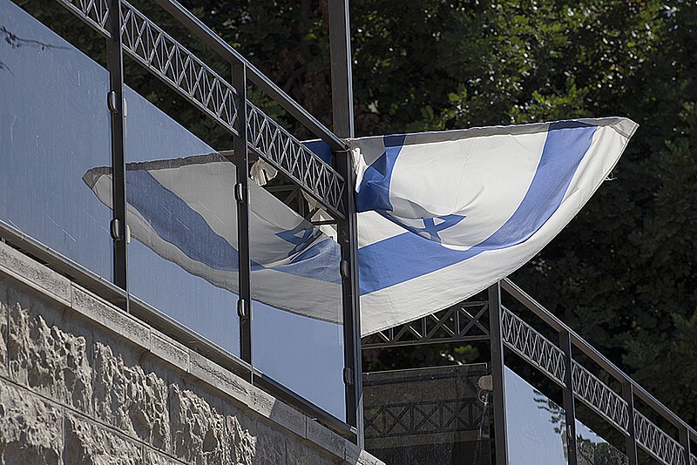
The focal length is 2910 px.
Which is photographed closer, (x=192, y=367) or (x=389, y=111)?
(x=192, y=367)

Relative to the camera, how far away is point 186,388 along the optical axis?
973cm

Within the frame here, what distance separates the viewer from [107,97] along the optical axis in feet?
31.2

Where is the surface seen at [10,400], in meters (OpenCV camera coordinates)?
(-0.89, 0.45, 7.69)

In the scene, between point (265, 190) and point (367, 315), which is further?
point (367, 315)

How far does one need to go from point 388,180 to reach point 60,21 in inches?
793

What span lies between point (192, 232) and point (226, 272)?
22.7 inches

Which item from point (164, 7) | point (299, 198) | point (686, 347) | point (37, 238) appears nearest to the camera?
point (37, 238)

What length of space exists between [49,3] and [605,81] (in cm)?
778

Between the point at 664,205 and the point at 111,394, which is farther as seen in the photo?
the point at 664,205

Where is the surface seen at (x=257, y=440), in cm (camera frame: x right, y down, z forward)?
(-34, 77, 1084)

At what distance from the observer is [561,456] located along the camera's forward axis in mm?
18125

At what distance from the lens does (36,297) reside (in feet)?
26.2

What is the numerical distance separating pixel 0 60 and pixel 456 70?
26479 millimetres

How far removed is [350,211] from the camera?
13.8 m

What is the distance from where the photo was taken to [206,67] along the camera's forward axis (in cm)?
1120

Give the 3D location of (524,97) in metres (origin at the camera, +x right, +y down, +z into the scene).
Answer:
(2.12, -1.62, 35.03)

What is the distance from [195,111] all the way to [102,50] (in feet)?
4.91

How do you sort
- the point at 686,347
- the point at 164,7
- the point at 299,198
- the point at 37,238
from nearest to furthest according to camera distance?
the point at 37,238, the point at 164,7, the point at 299,198, the point at 686,347

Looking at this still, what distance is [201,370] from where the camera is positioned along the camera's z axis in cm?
987

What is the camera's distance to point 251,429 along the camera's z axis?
1076 centimetres

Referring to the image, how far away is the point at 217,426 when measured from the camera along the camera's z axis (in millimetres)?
10133

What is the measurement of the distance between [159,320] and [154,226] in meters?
0.34
